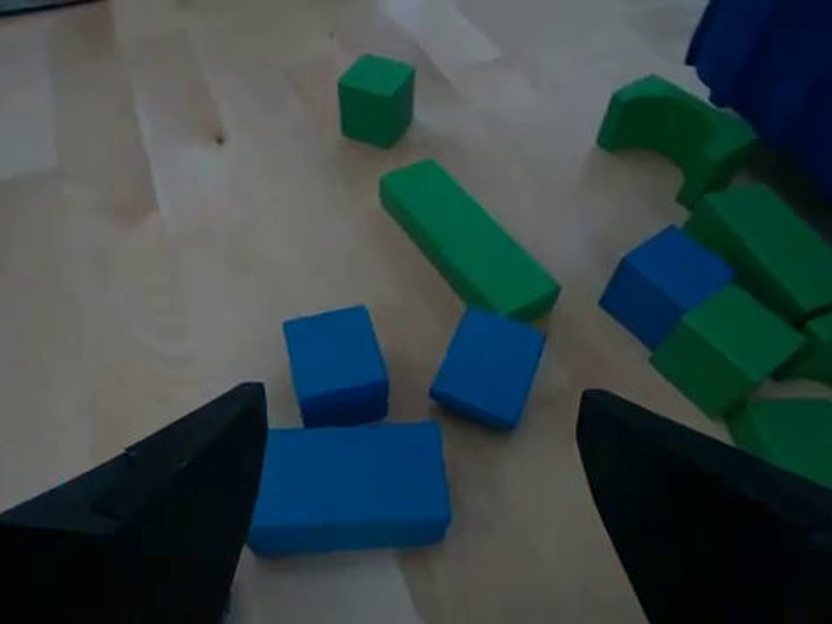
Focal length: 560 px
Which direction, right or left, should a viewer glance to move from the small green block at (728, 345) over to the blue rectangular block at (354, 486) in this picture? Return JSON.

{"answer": "left"}

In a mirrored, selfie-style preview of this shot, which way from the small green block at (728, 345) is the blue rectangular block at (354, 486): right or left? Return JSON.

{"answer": "right"}

